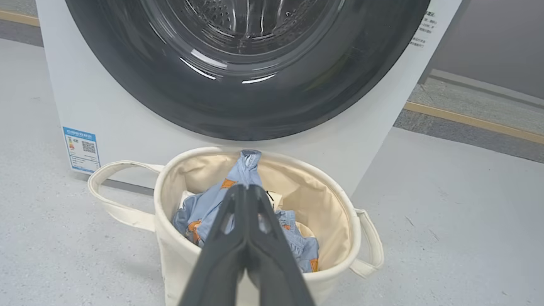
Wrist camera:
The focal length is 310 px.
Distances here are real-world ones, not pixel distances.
Distance from the spot at pixel 489,72 to the spot at pixel 340,197? Tell me briefly.
Answer: I'd say 143 centimeters.
What's the straight distance from the spot at pixel 538,161 over to the spot at pixel 7,173? Tell me briefly.
Answer: Best guess: 186 centimeters.
Next, the distance between the spot at pixel 254,10 and the spot at pixel 346,183. Tell me briefly.
Answer: About 36 centimeters, straight-line.
How much distance separates the camera from the spot at pixel 346,183? Tell me briefly.
Answer: It's roughly 62 centimeters from the lens.
what depth is the spot at pixel 340,197 at
Tell me briefly.
Answer: Roughly 50 centimeters.
Assess if the spot at pixel 538,161 is at a larger distance from the camera than the spot at pixel 7,173. (yes/no)
Answer: yes
Does the spot at pixel 489,72 or the spot at pixel 132,301 sit farther from the camera? Tell me briefly.
Answer: The farther one is the spot at pixel 489,72.
Is it more than 100 centimeters from the camera to the spot at pixel 254,10? (yes/no)
Answer: no
